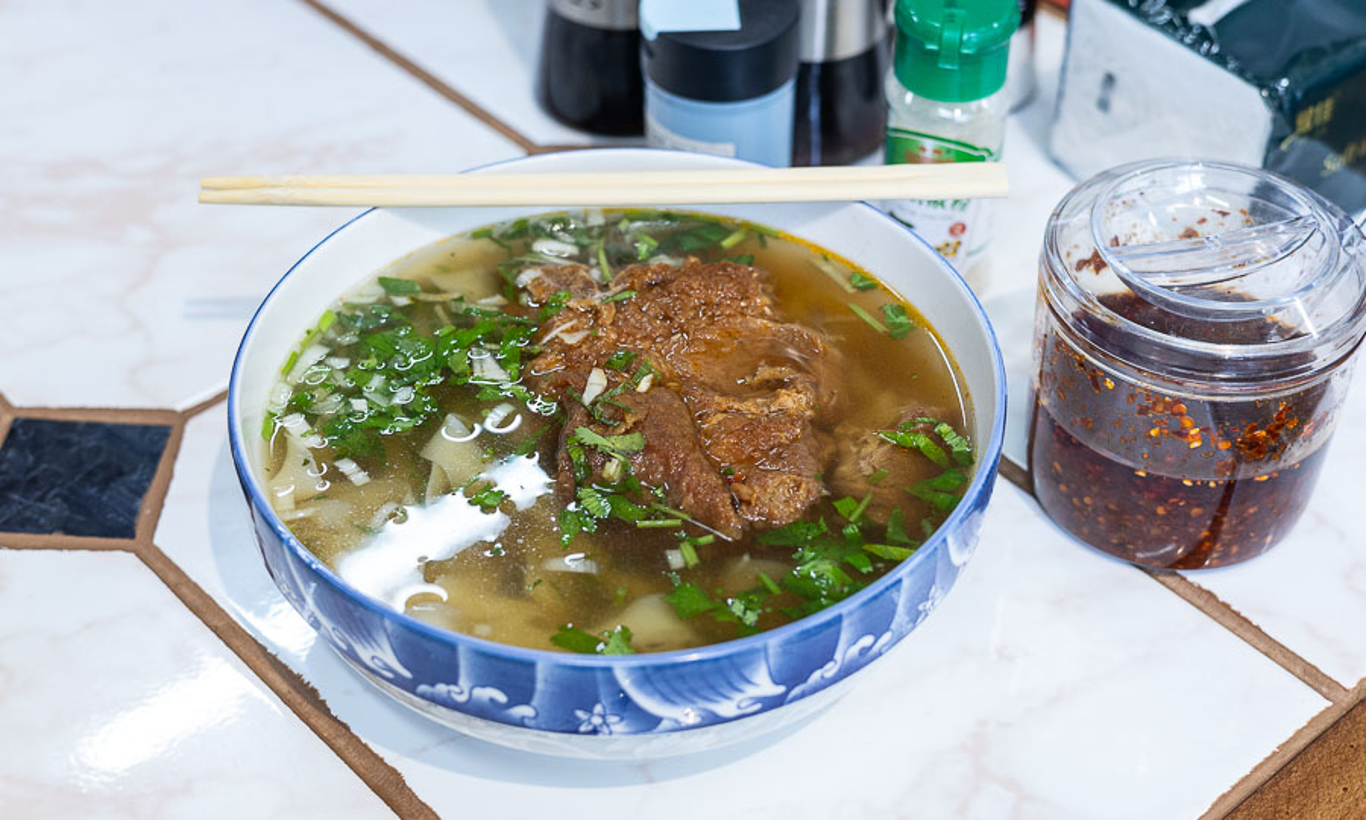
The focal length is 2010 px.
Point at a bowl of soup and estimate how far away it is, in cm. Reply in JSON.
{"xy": [616, 459], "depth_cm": 55.8}
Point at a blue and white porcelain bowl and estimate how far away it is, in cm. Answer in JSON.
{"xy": [659, 678], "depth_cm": 47.9}
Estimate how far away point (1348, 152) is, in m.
0.69
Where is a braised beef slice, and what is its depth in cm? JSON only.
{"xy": [703, 384], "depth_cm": 58.8}
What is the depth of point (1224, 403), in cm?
55.0
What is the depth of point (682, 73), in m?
0.65
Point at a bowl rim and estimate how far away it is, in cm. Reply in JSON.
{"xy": [639, 658], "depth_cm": 47.7}
